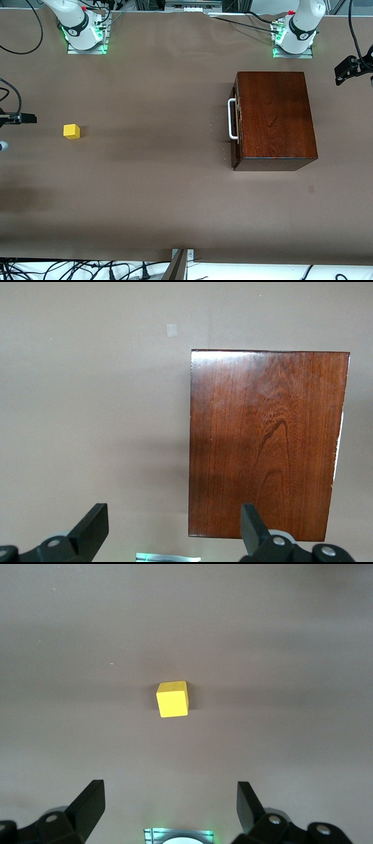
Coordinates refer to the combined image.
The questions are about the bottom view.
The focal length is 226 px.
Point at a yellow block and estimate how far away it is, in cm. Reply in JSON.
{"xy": [172, 699], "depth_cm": 38.7}
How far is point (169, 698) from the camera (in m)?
0.387
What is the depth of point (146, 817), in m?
0.612
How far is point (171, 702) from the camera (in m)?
0.390
